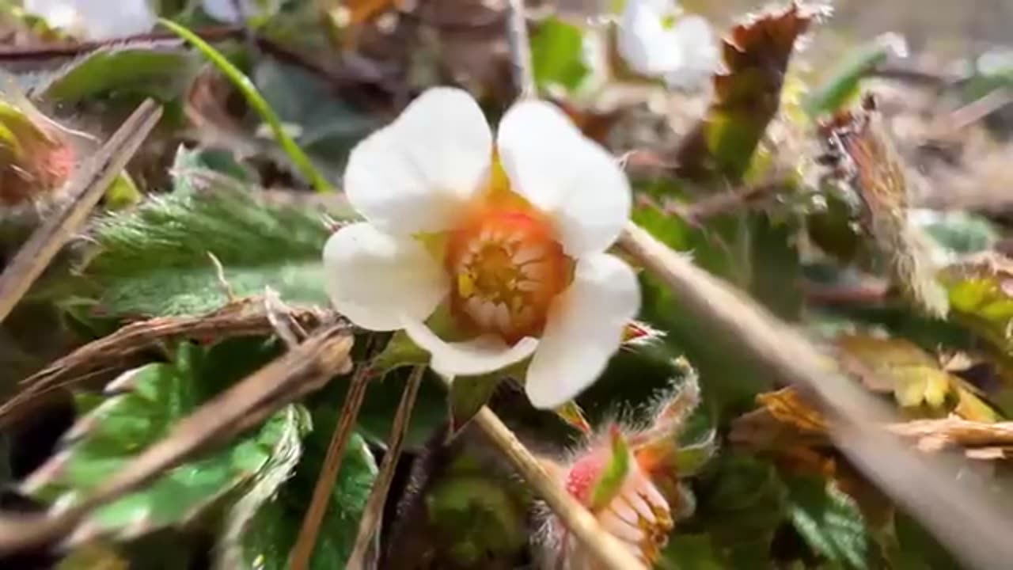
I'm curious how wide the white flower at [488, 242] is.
around 0.016 meters
